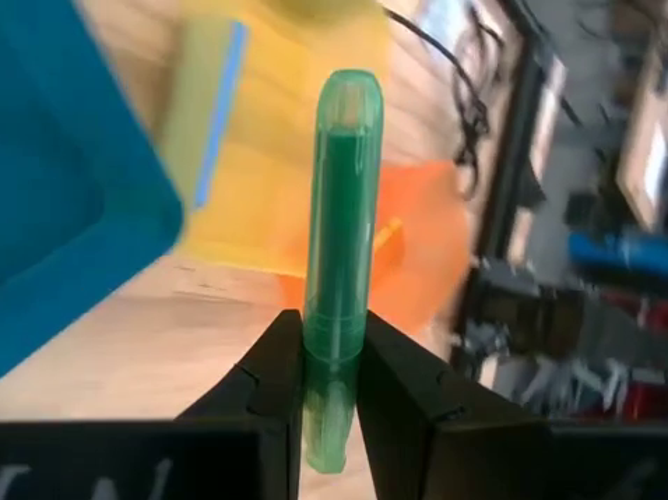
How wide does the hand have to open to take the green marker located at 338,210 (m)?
0.01 m.
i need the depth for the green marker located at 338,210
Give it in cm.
8 cm.
